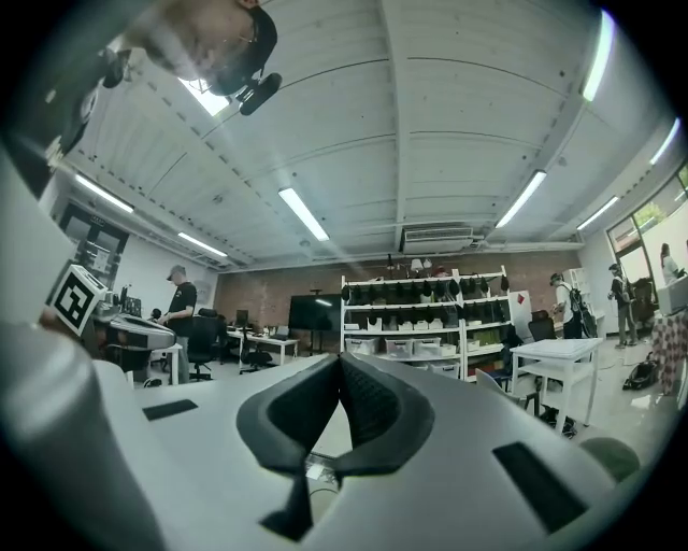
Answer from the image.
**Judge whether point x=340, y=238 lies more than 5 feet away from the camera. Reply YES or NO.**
YES

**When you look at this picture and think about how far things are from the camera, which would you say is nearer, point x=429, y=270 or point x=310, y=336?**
Point x=429, y=270 is nearer.

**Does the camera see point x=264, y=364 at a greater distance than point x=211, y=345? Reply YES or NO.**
YES

